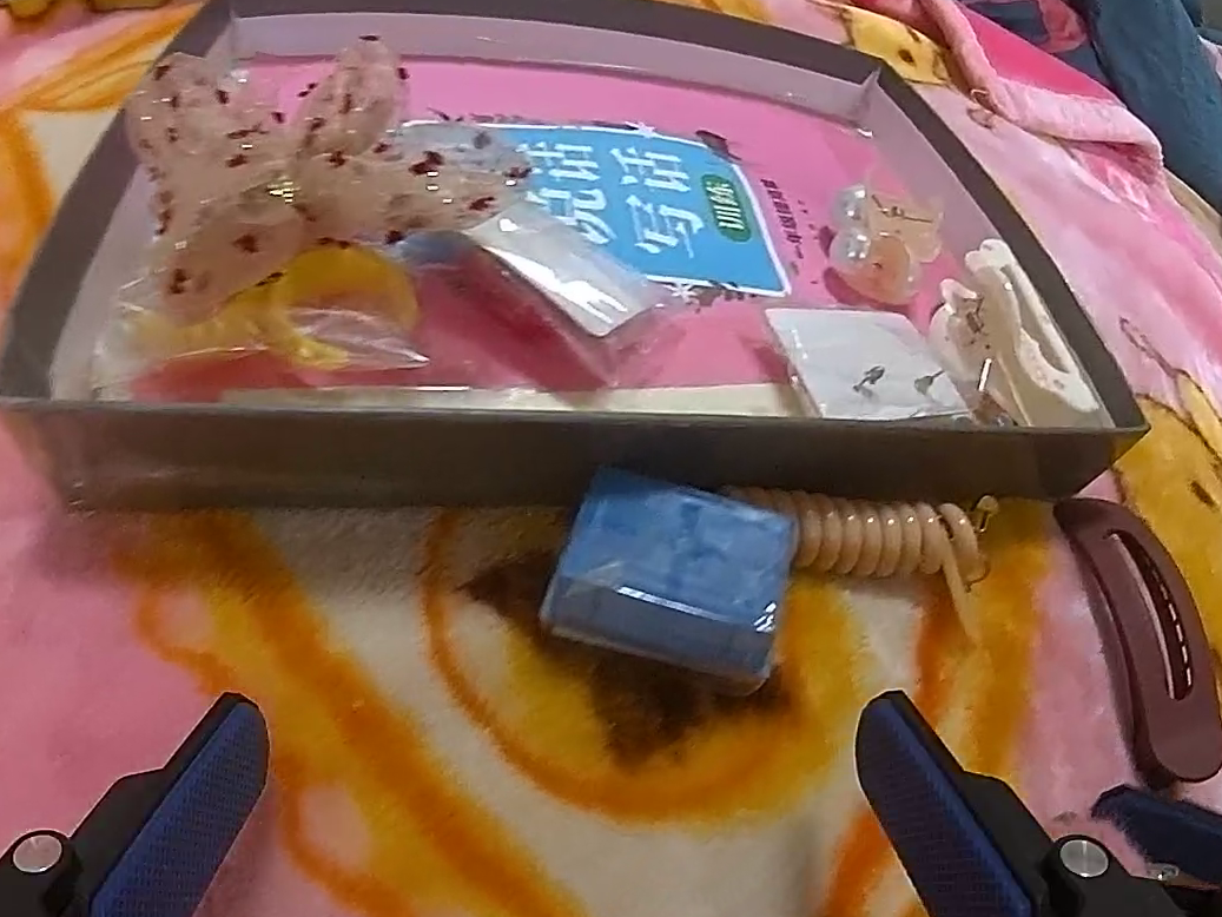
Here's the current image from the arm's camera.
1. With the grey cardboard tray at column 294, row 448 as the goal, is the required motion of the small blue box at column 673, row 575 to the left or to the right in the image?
left
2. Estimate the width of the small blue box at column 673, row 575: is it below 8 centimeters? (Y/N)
Y
